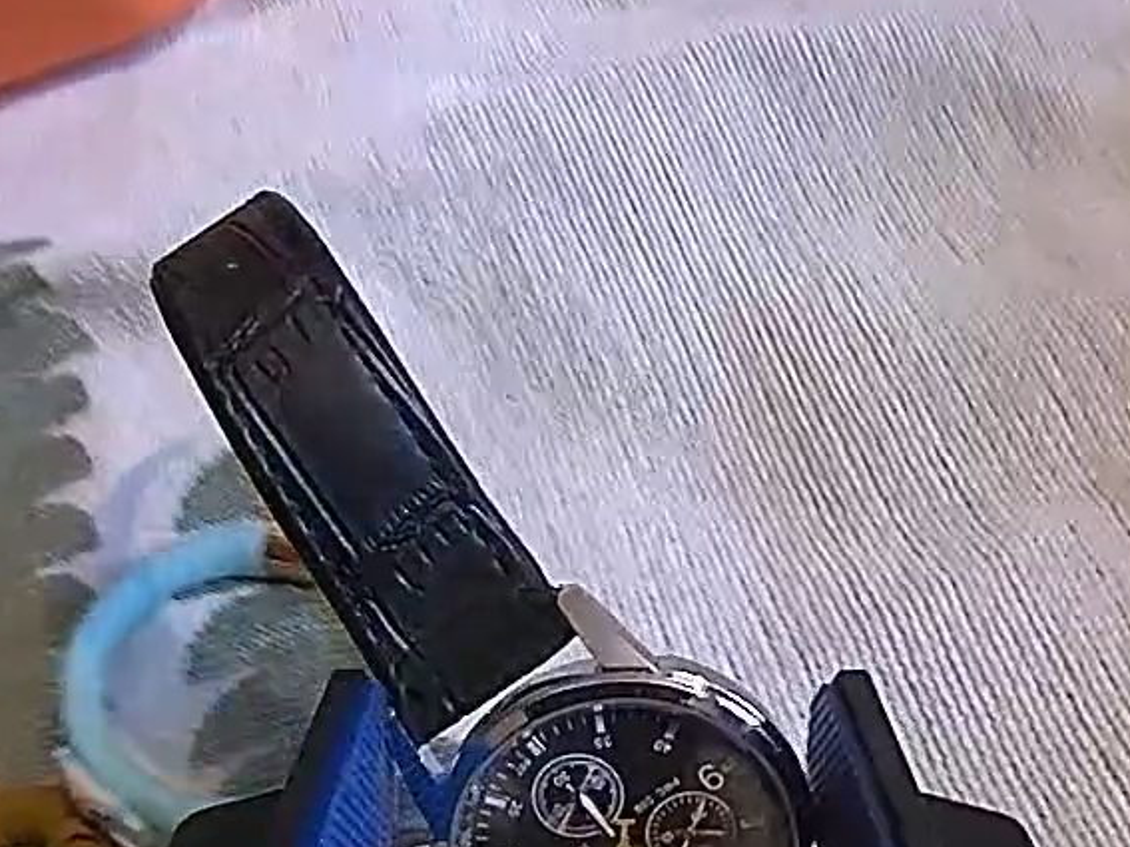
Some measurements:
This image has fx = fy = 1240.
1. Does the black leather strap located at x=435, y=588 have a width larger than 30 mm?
No
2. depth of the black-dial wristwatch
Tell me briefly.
Looks like 112 mm.
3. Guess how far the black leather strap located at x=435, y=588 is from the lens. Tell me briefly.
The depth is 123 mm.
